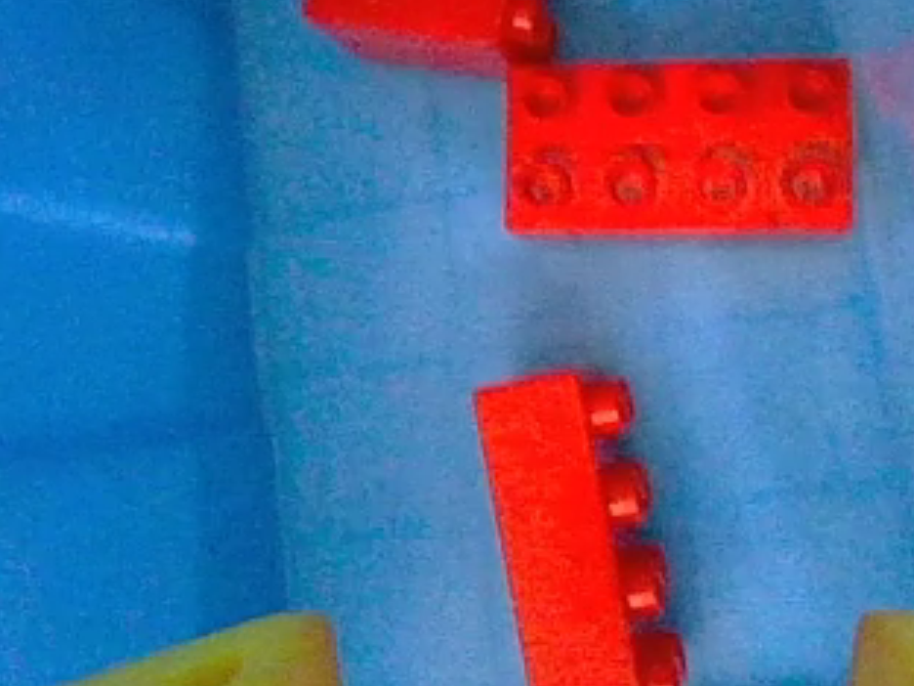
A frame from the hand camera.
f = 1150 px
On screen, must the blocky brick at (619, 148) move down or up to reach the blue tray at (106, 294)?
down
Is the blocky brick at (619, 148) found to the left or right of the blue tray at (106, 294) in this wrist-cam image?
right
The blocky brick at (619, 148) wider than 2 cm?
yes
